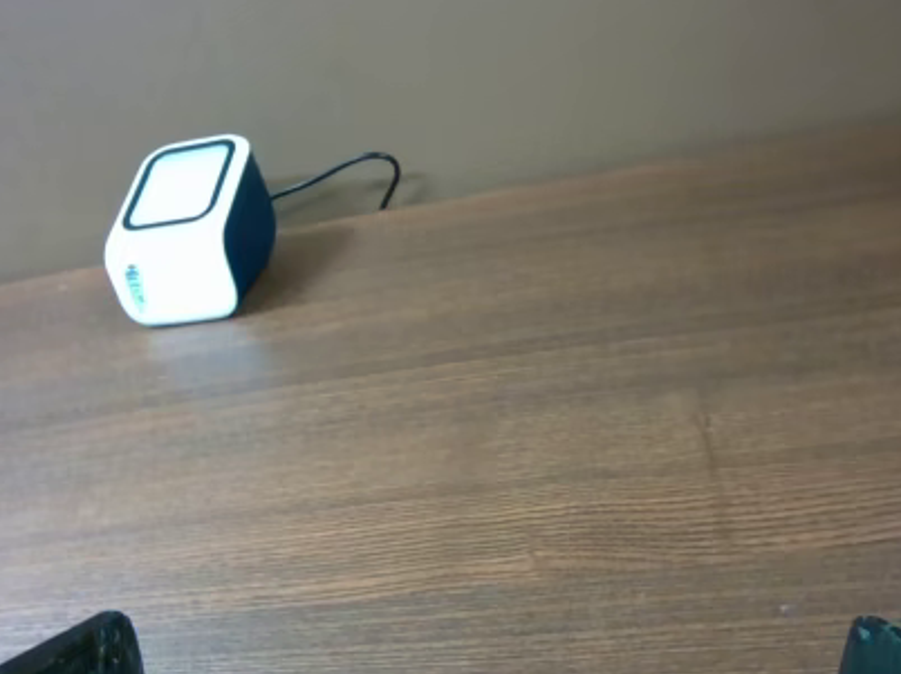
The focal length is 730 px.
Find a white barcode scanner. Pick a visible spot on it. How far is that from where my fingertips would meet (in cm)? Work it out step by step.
Where the fingertips would meet: pixel (489, 649), depth ≈ 9.5 cm
White barcode scanner: pixel (191, 236), depth ≈ 46.8 cm
Forward = object depth - fingertip depth = 46.8 - 9.5 = 37.3 cm
Right of the fingertips ≈ -19.3 cm
Down from the fingertips ≈ -13.0 cm
Distance = √(forward² + right² + down²) = √(37.3² + (-19.3)² + (-13.0)²) = 44.0 cm
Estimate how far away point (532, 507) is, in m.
0.303
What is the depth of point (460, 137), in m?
0.572
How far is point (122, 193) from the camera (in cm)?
60.5
